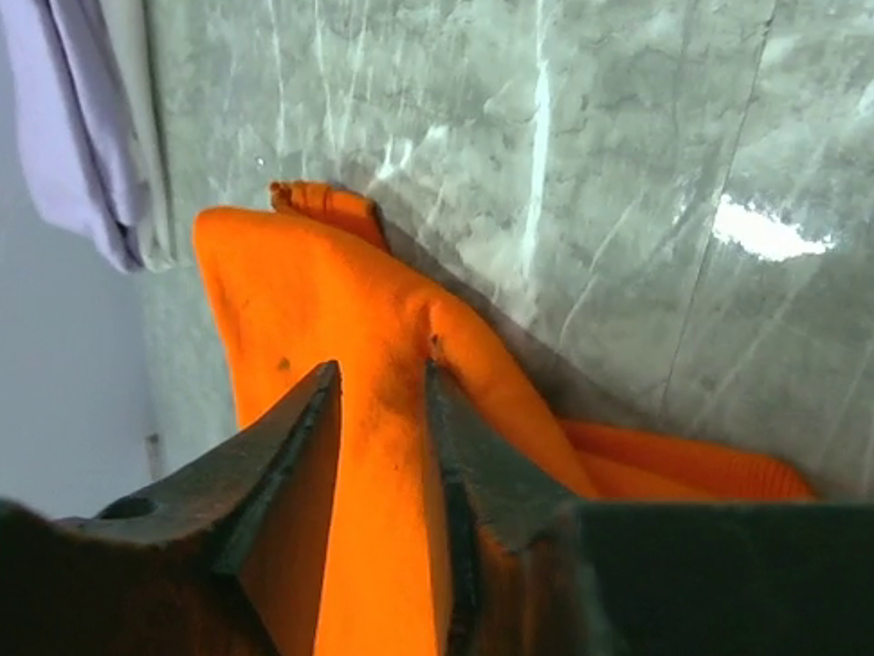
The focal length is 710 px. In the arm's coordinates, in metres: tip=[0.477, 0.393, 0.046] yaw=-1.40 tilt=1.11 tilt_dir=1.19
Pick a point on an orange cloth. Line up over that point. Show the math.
Orange cloth: at (309, 287)
Where the gripper would land: (411, 371)
Gap right in the image ≈ -0.038 m
Gap up in the image ≈ 0.009 m
Image right, in the arm's axes = (cos(yaw), sin(yaw)) = (cos(-1.40), sin(-1.40)) = (0.170, -0.985)
Image up, in the arm's axes = (-sin(yaw), cos(yaw)) = (0.985, 0.170)
Move = gap right * image right + gap up * image up = -0.038 * (0.170, -0.985) + 0.009 * (0.985, 0.170) = (0.002, 0.039) m
Goal = tip + move = (0.477, 0.393) + (0.002, 0.039) = (0.479, 0.432) m
Length of the move = sqrt(0.002^2 + 0.039^2) = 0.039 m
Lined up before moving (within 0.02 m)? 0.039 >= 0.02, so no
